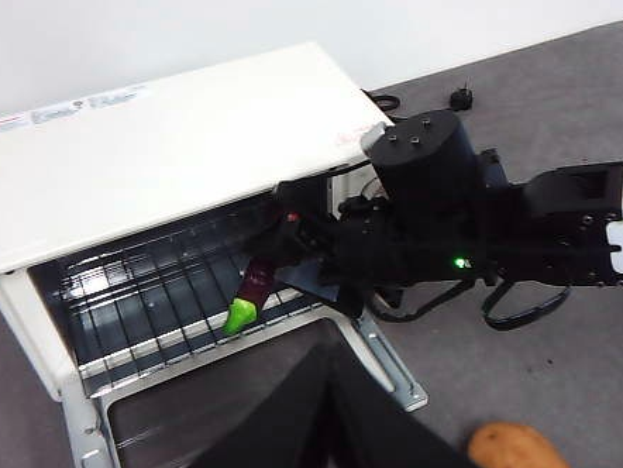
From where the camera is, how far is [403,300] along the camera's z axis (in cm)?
70.0

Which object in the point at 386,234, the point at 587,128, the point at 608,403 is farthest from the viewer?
the point at 587,128

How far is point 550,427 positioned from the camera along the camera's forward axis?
23.11 inches

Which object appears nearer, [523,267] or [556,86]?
[523,267]

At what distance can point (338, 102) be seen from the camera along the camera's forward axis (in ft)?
1.99

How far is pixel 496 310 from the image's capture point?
2.248 ft

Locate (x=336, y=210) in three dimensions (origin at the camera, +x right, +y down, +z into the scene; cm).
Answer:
(2.3, -2.2, 59.8)

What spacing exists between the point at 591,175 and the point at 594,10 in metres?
0.87

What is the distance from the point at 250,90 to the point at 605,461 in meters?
0.47

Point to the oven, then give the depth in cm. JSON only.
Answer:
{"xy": [150, 150], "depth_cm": 56.3}

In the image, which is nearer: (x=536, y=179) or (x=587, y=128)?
(x=536, y=179)

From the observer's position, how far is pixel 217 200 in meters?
0.52

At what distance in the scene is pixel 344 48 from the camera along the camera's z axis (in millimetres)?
949

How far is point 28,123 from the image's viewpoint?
1.959ft

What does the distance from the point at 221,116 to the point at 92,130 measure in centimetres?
11.7

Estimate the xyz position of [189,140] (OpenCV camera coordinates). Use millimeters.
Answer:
(-108, -83, 571)

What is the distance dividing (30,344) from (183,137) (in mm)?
215

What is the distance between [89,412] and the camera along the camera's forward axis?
561 millimetres

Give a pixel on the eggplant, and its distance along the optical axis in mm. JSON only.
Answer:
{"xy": [254, 292], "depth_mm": 563}
